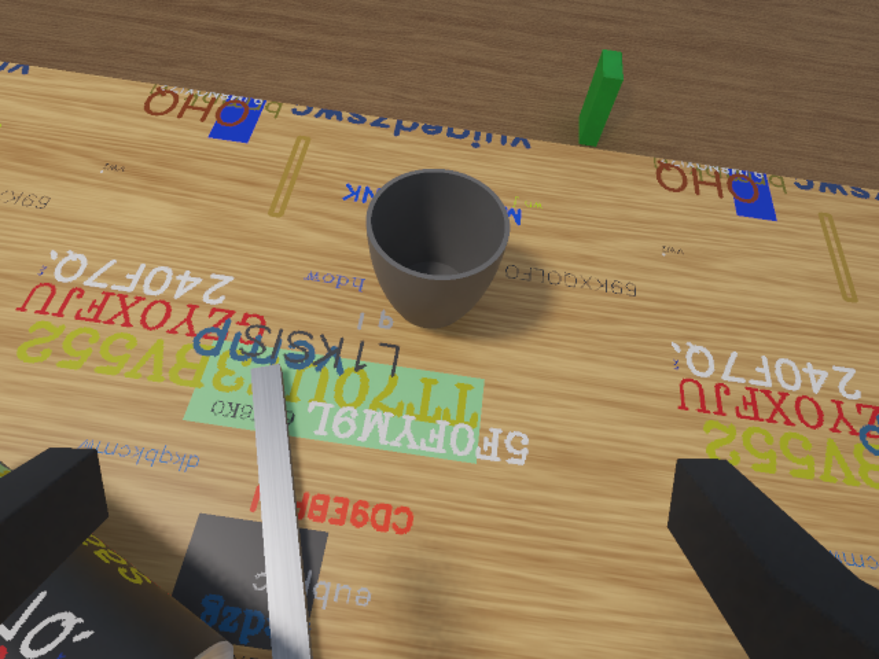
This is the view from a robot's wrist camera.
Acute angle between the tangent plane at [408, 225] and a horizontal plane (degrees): 79
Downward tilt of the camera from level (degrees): 60
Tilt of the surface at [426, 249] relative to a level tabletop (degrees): 72
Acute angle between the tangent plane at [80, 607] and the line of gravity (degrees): 43
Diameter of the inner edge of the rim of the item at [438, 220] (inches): 2.0
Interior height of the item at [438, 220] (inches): 1.9
